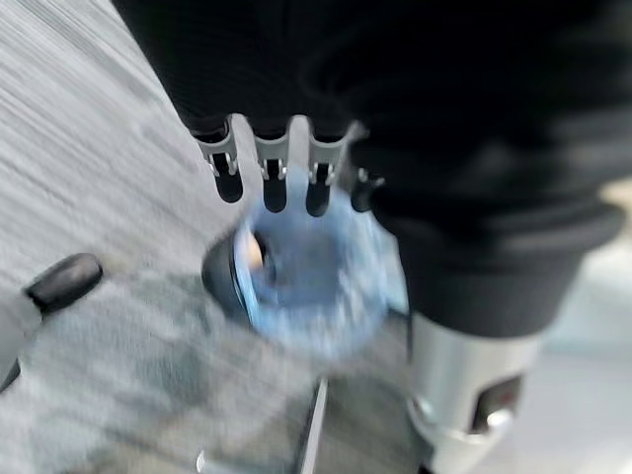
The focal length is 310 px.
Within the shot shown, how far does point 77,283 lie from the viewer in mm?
506

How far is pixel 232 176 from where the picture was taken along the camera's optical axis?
17.7 centimetres

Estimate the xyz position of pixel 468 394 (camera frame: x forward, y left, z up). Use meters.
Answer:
(0.067, -0.032, -0.030)

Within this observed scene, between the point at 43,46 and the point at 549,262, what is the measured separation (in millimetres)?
831

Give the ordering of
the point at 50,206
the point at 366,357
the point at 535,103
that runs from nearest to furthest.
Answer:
the point at 535,103, the point at 50,206, the point at 366,357

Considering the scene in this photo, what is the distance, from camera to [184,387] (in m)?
0.58

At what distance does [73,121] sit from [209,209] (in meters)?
0.27

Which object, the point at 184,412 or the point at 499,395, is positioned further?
the point at 184,412

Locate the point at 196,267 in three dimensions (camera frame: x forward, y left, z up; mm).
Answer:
(609, 250, -24)

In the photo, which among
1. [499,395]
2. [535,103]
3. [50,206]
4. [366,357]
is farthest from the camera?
[366,357]

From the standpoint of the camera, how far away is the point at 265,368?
2.123 feet

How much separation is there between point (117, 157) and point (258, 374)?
1.637 feet

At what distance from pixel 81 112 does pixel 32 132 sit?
0.09 m

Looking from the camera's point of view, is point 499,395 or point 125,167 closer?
point 499,395

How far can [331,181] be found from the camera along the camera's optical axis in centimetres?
15.7

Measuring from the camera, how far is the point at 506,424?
0.238 feet

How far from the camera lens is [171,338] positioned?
22.79 inches

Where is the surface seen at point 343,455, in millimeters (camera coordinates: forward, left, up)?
(721, -48, -469)

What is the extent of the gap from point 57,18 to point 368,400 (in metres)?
1.04

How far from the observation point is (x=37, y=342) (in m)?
0.49

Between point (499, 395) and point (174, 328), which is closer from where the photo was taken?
point (499, 395)

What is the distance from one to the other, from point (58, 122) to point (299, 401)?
70.5 centimetres

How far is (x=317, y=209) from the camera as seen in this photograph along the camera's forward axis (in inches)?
7.94
